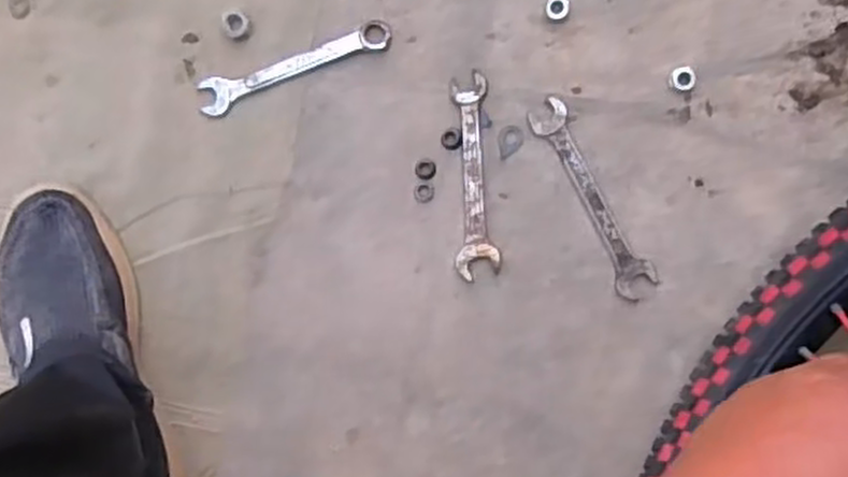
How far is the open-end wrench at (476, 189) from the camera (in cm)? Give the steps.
Opposite edges: (469, 82), (473, 282)
Real size parallel to the image plane ~ 14.9 cm
Size in the image = sqrt((473 - 469)**2 + (282 - 82)**2) = 200 px
Focal length ~ 830 px
Distance = focal length * real size / size in the image = 830 * 14.9 / 200 = 61.8 cm
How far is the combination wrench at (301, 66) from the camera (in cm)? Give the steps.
Opposite edges: (201, 105), (392, 37)
Real size parallel to the image plane ~ 15.3 cm
Size in the image = sqrt((392 - 201)**2 + (105 - 37)**2) = 203 px
Distance = focal length * real size / size in the image = 830 * 15.3 / 203 = 62.6 cm
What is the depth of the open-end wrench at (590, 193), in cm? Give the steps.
Opposite edges: (542, 104), (642, 294)
Real size parallel to the image plane ~ 15.7 cm
Size in the image = sqrt((642 - 542)**2 + (294 - 104)**2) = 215 px
Distance = focal length * real size / size in the image = 830 * 15.7 / 215 = 60.6 cm
